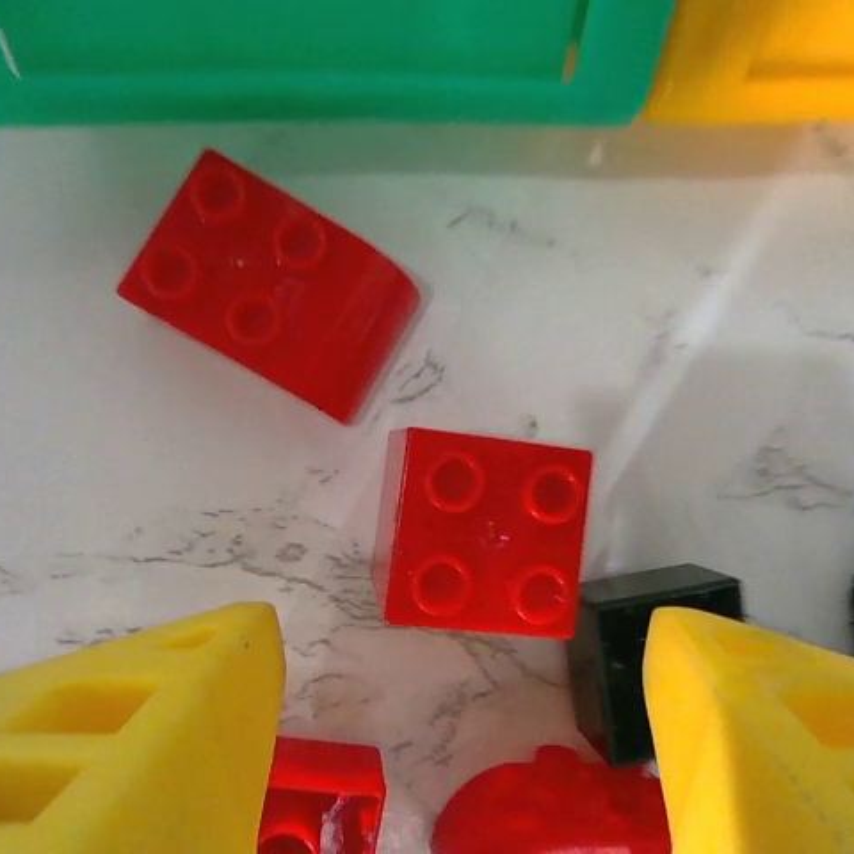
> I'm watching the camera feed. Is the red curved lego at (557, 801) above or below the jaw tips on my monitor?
Below.
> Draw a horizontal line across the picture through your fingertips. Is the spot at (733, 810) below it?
Yep.
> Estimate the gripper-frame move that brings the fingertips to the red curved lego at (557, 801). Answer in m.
right 0.018; down 0.054; forward 0.011
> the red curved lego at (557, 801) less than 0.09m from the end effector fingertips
Yep.
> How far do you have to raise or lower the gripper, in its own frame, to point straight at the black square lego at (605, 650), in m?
down 0.029
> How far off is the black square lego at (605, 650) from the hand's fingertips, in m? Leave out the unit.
0.047
